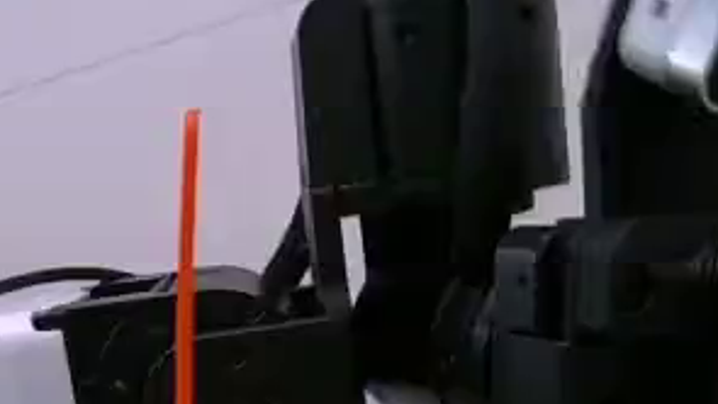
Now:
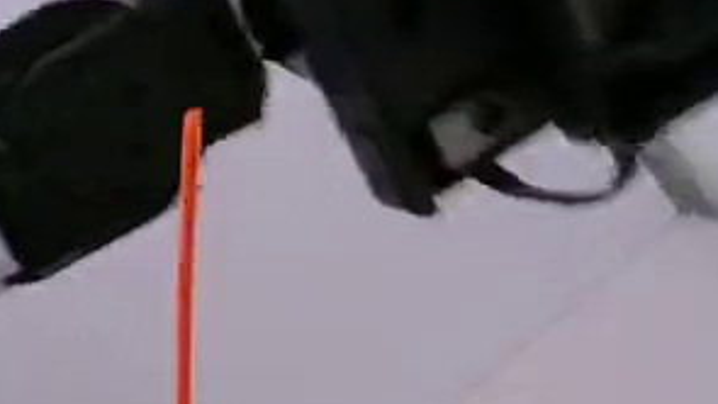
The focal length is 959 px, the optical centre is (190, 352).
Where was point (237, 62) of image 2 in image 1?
[363, 400]
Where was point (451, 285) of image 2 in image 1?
out of view
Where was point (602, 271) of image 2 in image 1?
out of view
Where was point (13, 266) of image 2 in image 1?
out of view
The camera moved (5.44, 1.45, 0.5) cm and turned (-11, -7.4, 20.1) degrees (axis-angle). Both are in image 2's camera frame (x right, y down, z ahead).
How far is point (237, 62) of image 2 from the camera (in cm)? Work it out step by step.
Same point in image 1: (363, 400)
Lens distortion: small
Without the rotation = (363, 400) rotated by (11, 7.4, -20.1) degrees = (470, 129)
Disparity in x = 470 - 237 = 233 px
Pixels from centre = 470 - 190 = 280 px
Depth = (focal length × move right - pixels from centre × move ahead) / disparity = (959 × 5.44 - 280 × 0.5) / 233 = (5216.96 - 140) / 233 = 5076.96 / 233 = 21.8 cm
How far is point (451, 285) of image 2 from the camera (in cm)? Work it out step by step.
Same point in image 1: out of view, so can't triangulate
Depth ≈ 86.2 cm
